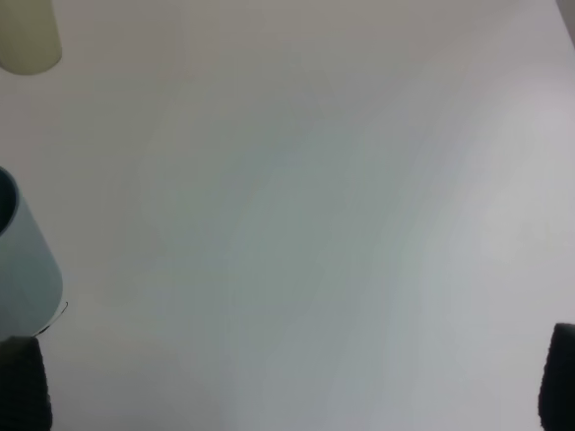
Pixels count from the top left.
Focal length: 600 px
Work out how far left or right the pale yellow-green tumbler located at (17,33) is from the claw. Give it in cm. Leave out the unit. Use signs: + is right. -17.1
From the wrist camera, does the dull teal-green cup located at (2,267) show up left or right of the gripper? left
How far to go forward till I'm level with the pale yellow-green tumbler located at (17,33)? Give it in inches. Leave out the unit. 13.1
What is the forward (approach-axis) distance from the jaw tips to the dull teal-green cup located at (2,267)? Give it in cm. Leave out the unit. 13.2
